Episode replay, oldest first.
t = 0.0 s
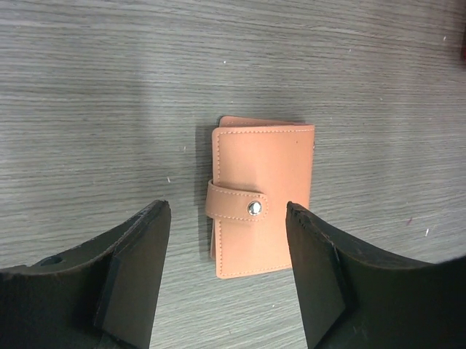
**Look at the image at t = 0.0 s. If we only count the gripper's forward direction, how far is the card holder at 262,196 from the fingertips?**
About 1.1in.

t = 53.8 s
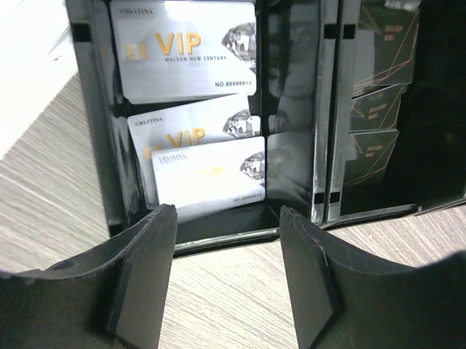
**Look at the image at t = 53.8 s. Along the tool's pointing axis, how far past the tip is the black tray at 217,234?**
About 0.6in.

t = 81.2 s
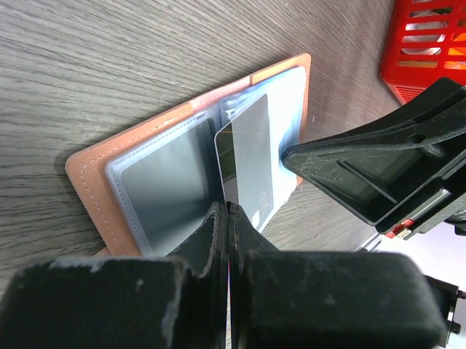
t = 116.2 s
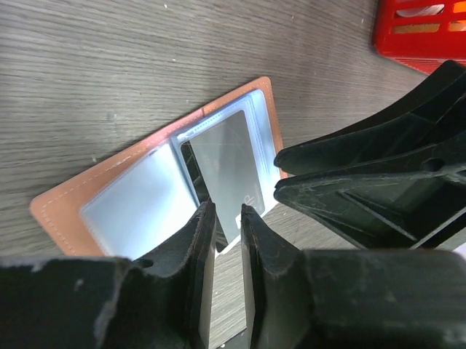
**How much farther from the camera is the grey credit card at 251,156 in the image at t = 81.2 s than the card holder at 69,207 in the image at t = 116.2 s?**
1.0in.

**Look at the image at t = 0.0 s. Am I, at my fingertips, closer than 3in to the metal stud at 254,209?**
Yes.

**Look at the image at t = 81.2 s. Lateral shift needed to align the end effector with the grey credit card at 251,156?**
Right by 0.5in.

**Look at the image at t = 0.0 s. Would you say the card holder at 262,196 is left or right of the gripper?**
Right.

